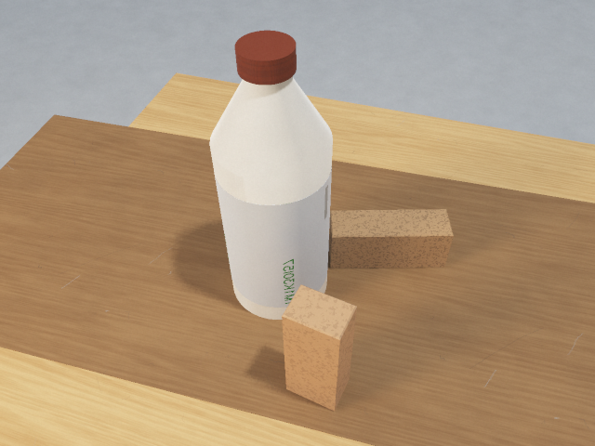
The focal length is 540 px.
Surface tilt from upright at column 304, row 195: 1 degree
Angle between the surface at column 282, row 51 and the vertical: 89 degrees
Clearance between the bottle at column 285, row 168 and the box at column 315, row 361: 1.3 inches
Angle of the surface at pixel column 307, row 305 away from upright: 90 degrees
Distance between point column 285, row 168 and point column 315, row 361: 4.2 inches
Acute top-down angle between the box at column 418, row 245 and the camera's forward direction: 89 degrees
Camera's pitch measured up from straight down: 43 degrees
